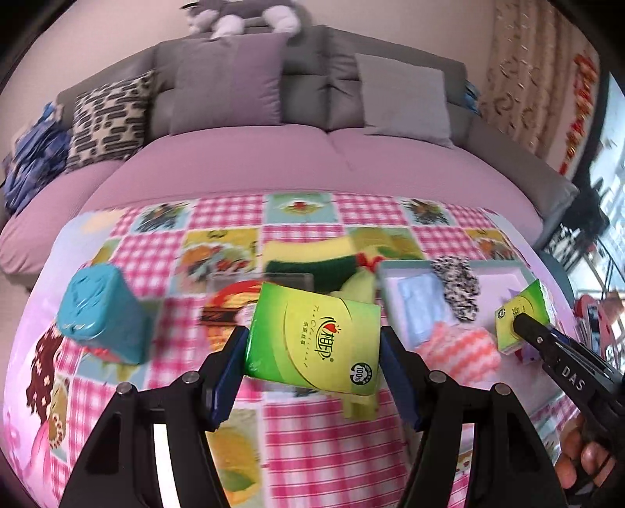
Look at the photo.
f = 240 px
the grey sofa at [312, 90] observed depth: 76.5 centimeters.
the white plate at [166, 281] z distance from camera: Not in the image.
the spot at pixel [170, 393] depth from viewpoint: 6.4 centimeters.
